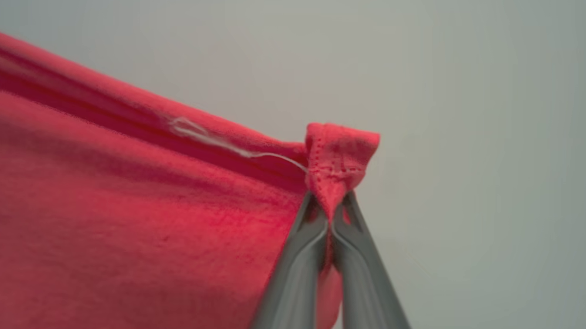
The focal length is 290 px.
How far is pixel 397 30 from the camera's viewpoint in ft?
1.072

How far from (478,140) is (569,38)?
0.441 feet

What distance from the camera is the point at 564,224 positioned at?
0.962 feet

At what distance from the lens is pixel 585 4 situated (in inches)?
10.12

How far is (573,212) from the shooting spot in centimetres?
28.7

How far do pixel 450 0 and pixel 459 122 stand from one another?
5.37 inches

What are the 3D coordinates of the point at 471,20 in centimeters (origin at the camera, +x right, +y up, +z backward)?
(19.4, 15.7, -29.2)

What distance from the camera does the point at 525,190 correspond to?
298 millimetres

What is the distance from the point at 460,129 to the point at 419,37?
117 mm

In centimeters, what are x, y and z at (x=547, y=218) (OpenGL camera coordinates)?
(28.9, -6.2, -29.8)

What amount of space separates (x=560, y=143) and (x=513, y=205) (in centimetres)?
8.3

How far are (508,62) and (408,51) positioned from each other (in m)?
0.105

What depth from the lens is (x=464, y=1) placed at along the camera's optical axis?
0.959ft

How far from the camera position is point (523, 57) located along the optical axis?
275 mm

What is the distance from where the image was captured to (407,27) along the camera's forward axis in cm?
32.2

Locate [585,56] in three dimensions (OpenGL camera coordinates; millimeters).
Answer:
(297, 111, -257)

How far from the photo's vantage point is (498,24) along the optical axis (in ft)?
0.925

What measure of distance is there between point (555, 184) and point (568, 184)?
0.042ft
